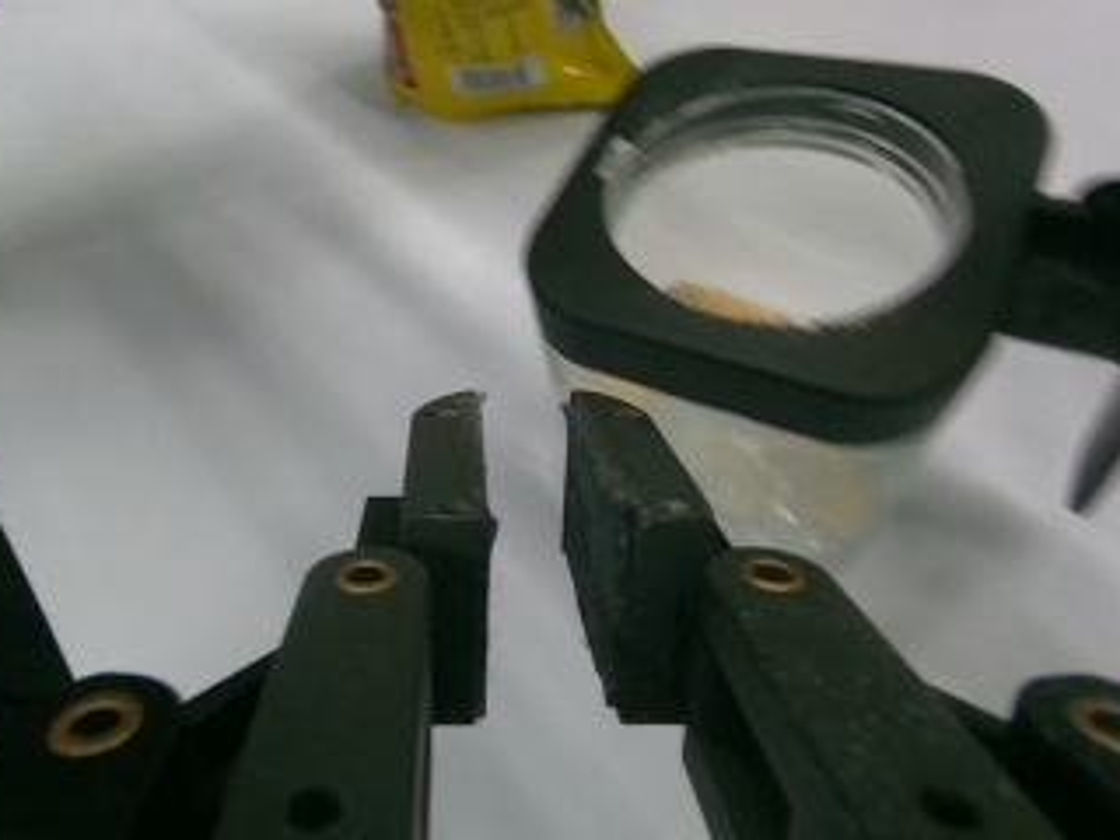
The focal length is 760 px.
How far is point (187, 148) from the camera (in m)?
0.319
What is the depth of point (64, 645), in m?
0.213
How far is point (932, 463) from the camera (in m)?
0.180
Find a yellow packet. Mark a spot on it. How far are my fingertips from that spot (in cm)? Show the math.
Where the fingertips would meet: pixel (524, 463), depth: about 11.2 cm
Yellow packet: pixel (505, 54), depth: about 25.2 cm
Ahead = object depth - fingertip depth = 25.2 - 11.2 = 14.0 cm
Right of the fingertips: about 0.5 cm
Down from the fingertips: about -12.8 cm
Distance = sqrt(ahead^2 + right^2 + down^2) = sqrt(14.0^2 + 0.5^2 + (-12.8)^2) = 19.0 cm
